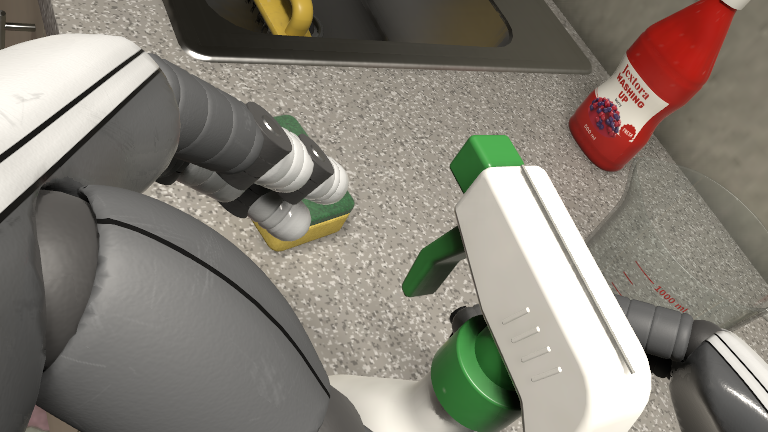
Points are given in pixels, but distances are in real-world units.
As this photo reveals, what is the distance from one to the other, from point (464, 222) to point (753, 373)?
0.112 metres

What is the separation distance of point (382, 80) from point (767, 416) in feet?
1.643

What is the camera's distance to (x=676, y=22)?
0.643m

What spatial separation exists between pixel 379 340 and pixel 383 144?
0.641ft

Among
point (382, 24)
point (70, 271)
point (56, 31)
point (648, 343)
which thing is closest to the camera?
point (70, 271)

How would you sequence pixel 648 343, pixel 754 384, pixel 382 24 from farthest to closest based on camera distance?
pixel 382 24 > pixel 648 343 > pixel 754 384

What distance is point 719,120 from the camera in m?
0.760

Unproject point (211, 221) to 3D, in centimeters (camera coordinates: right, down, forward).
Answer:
(-11.9, 0.4, 49.0)

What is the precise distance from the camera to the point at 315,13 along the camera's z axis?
994 mm

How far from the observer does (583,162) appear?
0.728 metres

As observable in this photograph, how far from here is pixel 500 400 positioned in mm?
210

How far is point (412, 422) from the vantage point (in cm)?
24.2

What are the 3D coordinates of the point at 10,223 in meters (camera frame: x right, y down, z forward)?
(-0.038, 0.001, 0.072)

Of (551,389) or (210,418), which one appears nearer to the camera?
(210,418)

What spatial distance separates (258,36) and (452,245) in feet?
1.500

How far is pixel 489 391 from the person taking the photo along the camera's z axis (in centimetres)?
21.1

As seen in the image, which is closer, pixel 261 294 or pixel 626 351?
pixel 261 294

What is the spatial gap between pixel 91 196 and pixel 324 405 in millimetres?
42

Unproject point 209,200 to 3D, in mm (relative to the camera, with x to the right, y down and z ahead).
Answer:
(-123, -11, 500)

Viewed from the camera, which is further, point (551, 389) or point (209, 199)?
point (209, 199)

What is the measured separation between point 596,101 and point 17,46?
2.197 ft

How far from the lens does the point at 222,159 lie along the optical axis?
0.158m

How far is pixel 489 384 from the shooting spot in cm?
21.2
